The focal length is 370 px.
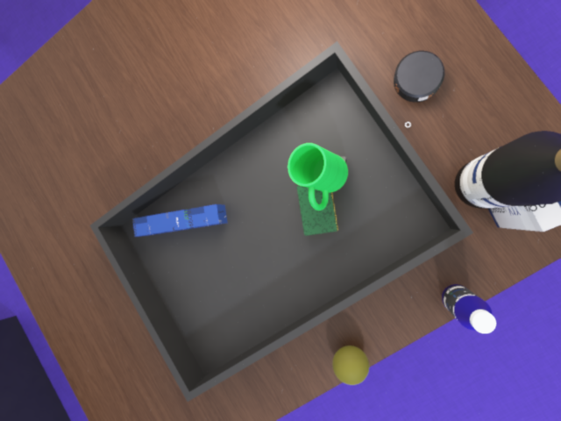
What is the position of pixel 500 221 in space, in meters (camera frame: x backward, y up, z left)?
(-0.629, -0.019, -0.376)

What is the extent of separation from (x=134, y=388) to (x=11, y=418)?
946 mm

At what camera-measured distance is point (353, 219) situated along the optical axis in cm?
70.8

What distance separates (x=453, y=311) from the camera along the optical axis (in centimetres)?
58.7

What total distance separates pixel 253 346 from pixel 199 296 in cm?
15.3

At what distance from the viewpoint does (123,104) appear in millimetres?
824

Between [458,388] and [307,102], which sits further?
[458,388]

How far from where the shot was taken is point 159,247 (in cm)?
79.7

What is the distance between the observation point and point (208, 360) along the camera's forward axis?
0.770 meters

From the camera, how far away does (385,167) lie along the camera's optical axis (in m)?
0.697

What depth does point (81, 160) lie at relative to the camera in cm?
84.6

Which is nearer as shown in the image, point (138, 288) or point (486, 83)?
point (486, 83)

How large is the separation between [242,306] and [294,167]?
31.5 cm

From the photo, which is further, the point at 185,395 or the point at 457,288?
the point at 185,395

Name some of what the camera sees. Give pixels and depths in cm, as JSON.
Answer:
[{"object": "box", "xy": [180, 220], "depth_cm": 73.7}, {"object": "can", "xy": [418, 76], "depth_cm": 65.5}, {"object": "mug", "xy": [312, 167], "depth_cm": 67.8}, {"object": "ball", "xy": [351, 365], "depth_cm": 64.6}]

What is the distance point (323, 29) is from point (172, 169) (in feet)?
1.337

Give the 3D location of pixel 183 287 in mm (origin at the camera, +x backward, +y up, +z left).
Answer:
(-784, -164, 207)

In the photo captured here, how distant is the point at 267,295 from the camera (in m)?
0.744
